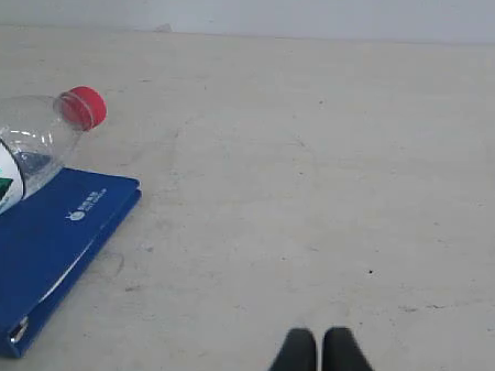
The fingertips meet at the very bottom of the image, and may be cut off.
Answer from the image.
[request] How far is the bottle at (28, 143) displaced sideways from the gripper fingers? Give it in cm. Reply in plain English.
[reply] 19.2 centimeters to the left to line up with the bottle at (28, 143).
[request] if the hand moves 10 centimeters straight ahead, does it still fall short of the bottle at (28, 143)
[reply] Yep
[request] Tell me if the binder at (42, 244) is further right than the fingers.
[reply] Nope
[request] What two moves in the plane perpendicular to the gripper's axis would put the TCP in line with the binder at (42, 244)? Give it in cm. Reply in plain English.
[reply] The alignment correction needed for the binder at (42, 244) in the gripper frame is 17.5 centimeters to the left and 6.2 centimeters down.
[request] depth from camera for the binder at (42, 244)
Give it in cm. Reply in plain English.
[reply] The camera is 34.3 centimeters from the binder at (42, 244).
